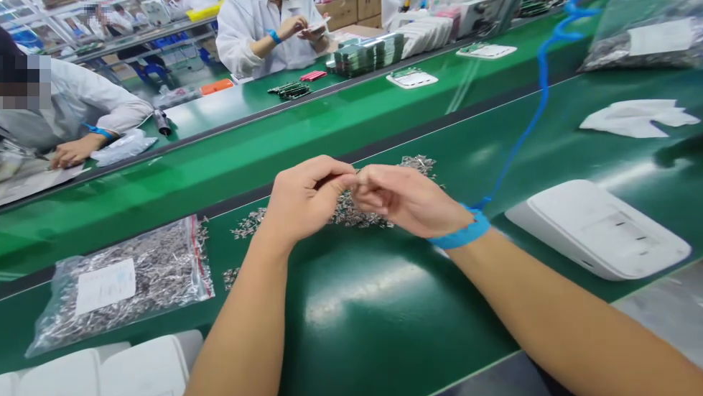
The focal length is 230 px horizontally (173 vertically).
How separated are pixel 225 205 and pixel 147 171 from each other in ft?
1.502

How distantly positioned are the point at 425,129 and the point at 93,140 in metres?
0.947

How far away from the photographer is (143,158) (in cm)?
51.6

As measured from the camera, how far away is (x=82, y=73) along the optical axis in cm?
48.4

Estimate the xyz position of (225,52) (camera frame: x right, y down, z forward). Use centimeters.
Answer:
(-43.1, -68.0, 66.6)

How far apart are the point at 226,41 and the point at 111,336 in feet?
3.443

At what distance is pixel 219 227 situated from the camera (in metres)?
0.361

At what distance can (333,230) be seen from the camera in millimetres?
411

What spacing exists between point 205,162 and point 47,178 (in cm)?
48.8

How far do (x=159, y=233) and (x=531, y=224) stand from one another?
21.55 inches

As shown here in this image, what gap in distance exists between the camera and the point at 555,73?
2.095 feet

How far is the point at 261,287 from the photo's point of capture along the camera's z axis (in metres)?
0.197

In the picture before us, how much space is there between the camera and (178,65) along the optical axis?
113.85 inches

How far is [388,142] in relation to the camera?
0.512 m

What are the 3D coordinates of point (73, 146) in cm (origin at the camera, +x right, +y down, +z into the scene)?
(-82.6, -20.3, 47.8)

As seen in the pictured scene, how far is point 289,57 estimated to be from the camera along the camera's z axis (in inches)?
32.85

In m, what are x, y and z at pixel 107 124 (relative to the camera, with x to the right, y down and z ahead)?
(-0.791, -0.317, 0.544)
